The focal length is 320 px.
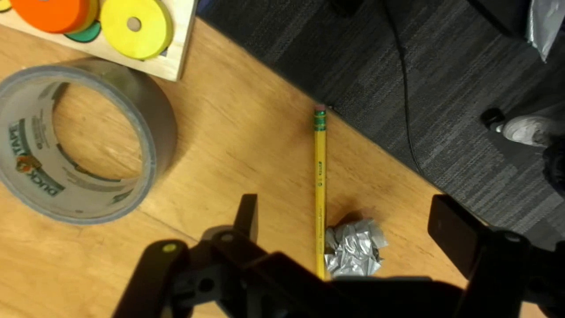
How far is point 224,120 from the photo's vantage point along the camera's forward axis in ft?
0.734

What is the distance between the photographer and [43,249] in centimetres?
25.6

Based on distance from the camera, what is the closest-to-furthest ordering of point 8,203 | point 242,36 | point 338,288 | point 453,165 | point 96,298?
point 338,288, point 8,203, point 96,298, point 242,36, point 453,165

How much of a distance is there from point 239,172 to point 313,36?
89.0cm

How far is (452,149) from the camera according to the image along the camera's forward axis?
119.2 cm

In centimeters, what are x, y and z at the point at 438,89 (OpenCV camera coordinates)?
(52.7, -24.2, 110.7)

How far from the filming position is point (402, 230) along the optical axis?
0.265 m

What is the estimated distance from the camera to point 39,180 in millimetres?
196

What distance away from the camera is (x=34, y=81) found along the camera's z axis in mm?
165

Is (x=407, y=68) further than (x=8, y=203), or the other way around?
(x=407, y=68)

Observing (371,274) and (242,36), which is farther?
(242,36)

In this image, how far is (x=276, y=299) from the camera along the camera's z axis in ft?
0.279

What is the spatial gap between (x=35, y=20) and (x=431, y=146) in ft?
3.994

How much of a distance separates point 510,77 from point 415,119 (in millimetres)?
334

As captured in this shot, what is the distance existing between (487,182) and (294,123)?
1.291m

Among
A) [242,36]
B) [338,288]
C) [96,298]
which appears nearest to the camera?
[338,288]

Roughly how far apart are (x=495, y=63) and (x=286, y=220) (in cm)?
114.1

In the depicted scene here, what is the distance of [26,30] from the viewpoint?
0.608 ft

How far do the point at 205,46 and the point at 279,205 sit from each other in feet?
0.409

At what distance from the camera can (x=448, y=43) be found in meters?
1.050

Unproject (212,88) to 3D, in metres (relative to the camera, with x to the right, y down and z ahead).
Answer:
(-0.048, -0.048, 0.215)

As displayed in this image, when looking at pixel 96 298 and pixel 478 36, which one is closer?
pixel 96 298

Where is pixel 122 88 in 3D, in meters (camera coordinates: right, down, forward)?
(-0.086, -0.039, 0.172)
